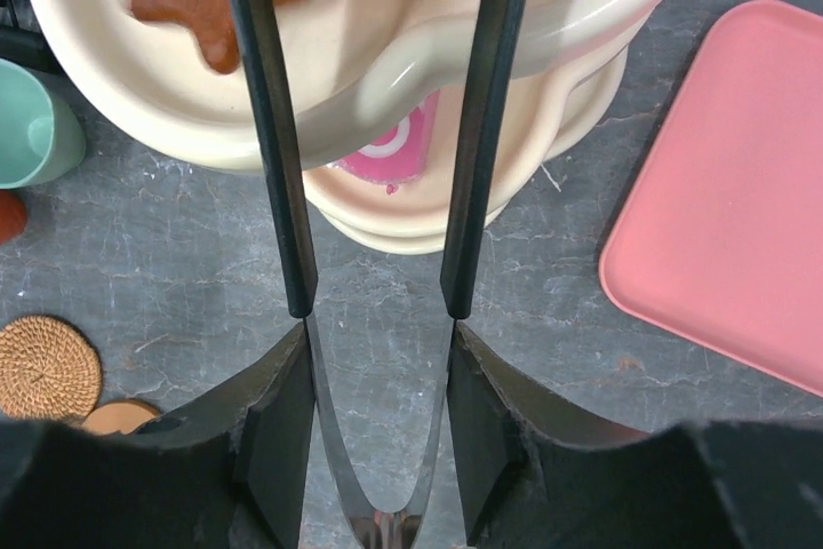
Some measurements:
Q1. how much further does the gripper need to advance to be level with the teal cup
a) 354 millimetres b) 235 millimetres
A1. b

Q2. how much further does the gripper need to advance to be level with the pink tray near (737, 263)
a) 291 millimetres b) 604 millimetres c) 140 millimetres
A2. c

Q3. Need the left-right offset of the teal cup wrt the fingertips.
a) right by 289 millimetres b) left by 289 millimetres
A3. b

